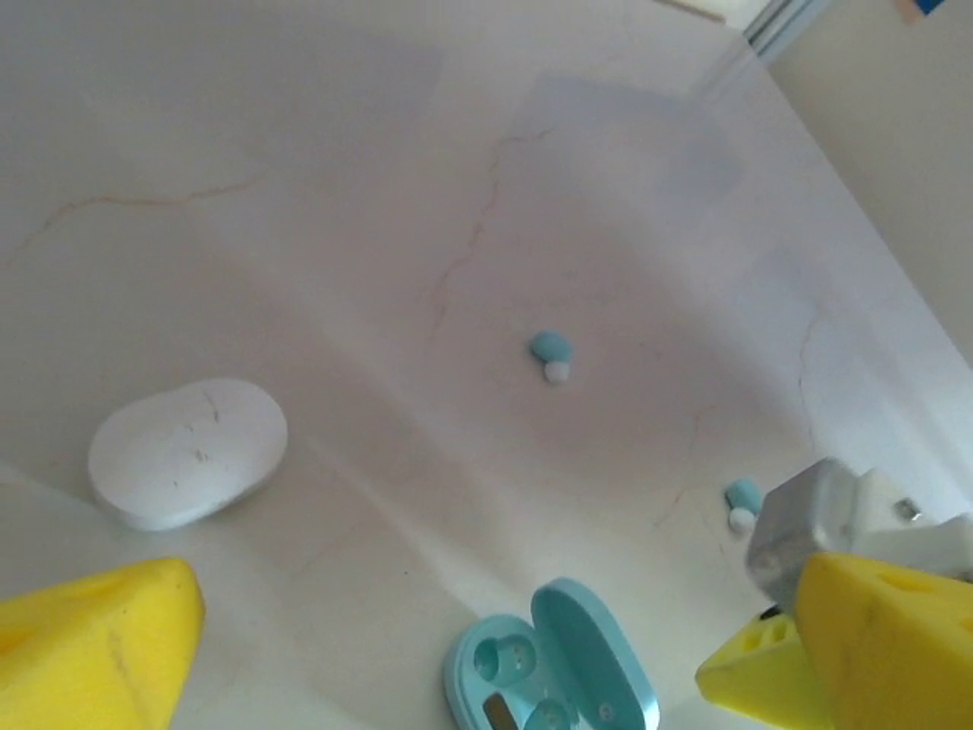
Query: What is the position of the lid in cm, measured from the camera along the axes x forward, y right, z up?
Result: (20.1, 3.8, -10.4)
